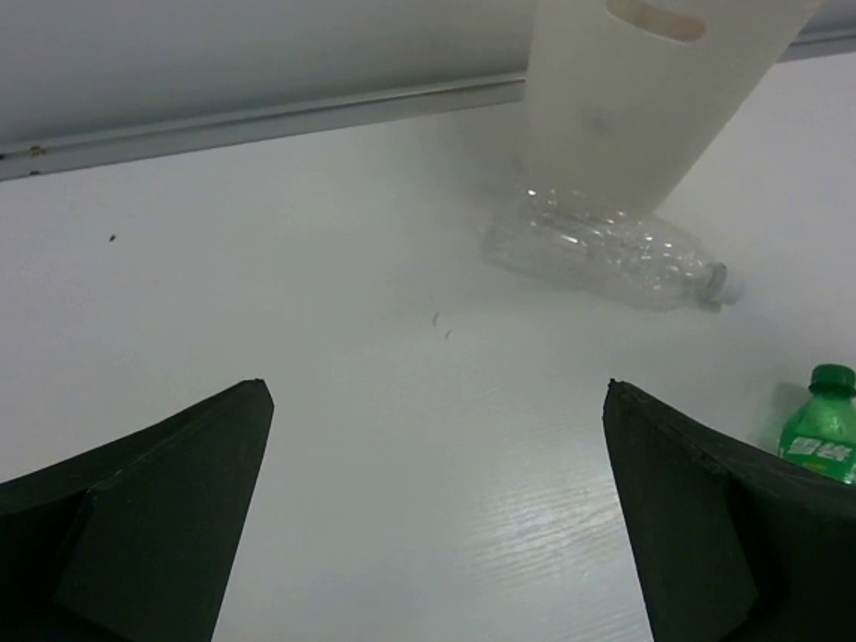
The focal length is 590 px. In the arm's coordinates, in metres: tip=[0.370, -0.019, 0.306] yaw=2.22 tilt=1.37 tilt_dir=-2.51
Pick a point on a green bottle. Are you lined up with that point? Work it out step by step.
Green bottle: pixel (826, 437)
Going straight down, the gripper lands at: (428, 551)
Offset right in the image ≈ 0.283 m
Offset up in the image ≈ 0.068 m
Image right, in the arm's axes = (cos(yaw), sin(yaw)) = (cos(2.22), sin(2.22)) = (-0.605, 0.797)
Image up, in the arm's axes = (-sin(yaw), cos(yaw)) = (-0.797, -0.605)
Move = offset right × image right + offset up × image up = 0.283 × (-0.605, 0.797) + 0.068 × (-0.797, -0.605) = (-0.225, 0.184) m
Goal = tip + move = (0.370, -0.019) + (-0.225, 0.184) = (0.145, 0.165) m
Distance to move = √((-0.225)² + 0.184²) = 0.291 m
Lined up (within 0.02 m)? 0.291 ≥ 0.02, so no
